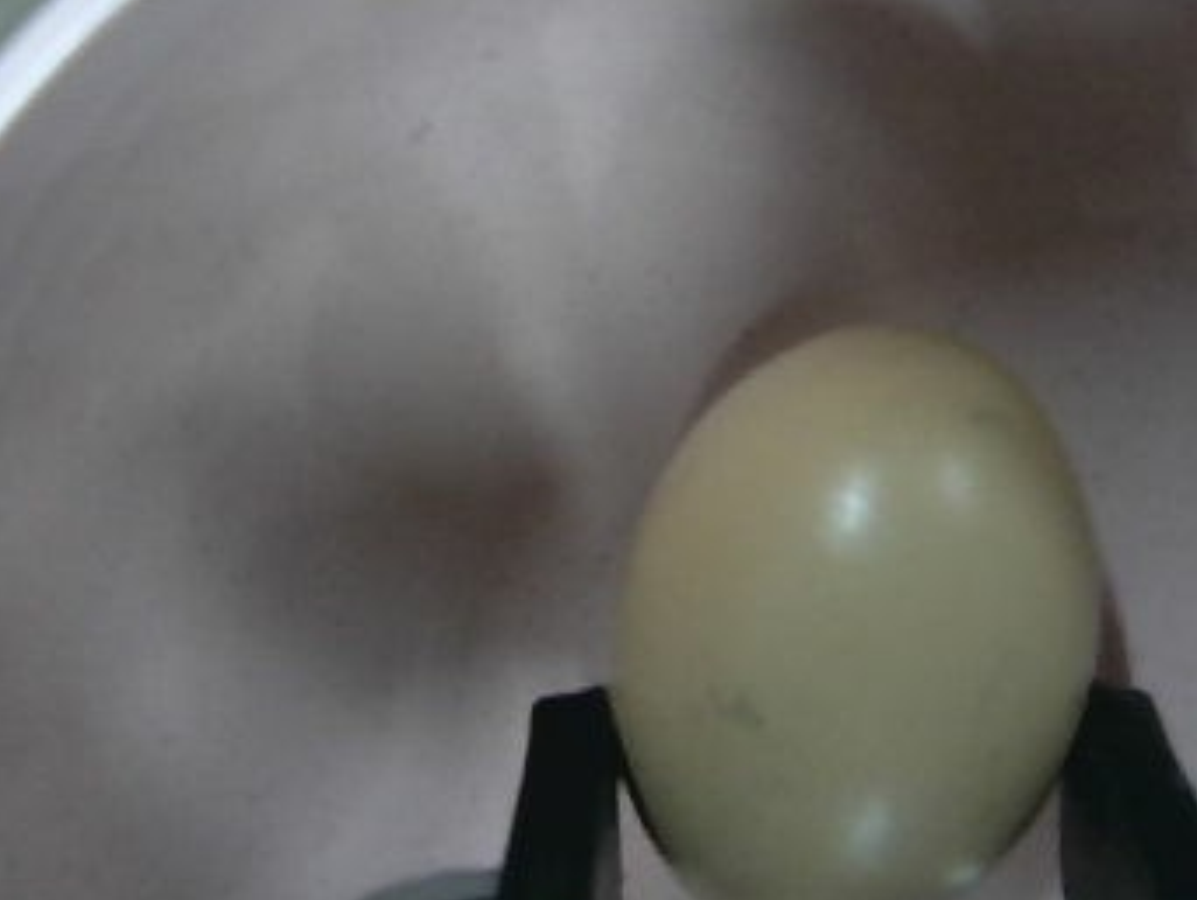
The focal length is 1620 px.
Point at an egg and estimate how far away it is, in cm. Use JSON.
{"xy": [859, 625], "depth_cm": 13.0}
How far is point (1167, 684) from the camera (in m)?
0.163
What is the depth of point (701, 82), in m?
0.148
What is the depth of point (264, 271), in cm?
13.6
